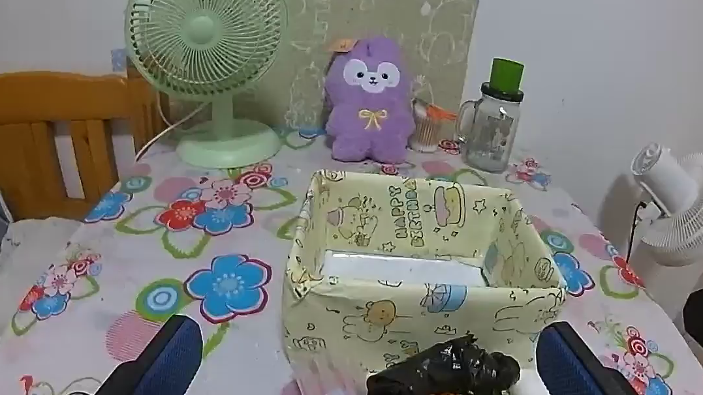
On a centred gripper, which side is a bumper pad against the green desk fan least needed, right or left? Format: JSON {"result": "right"}
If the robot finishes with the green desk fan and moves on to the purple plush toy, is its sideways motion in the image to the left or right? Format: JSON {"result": "right"}
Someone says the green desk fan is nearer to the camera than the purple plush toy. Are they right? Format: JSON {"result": "yes"}
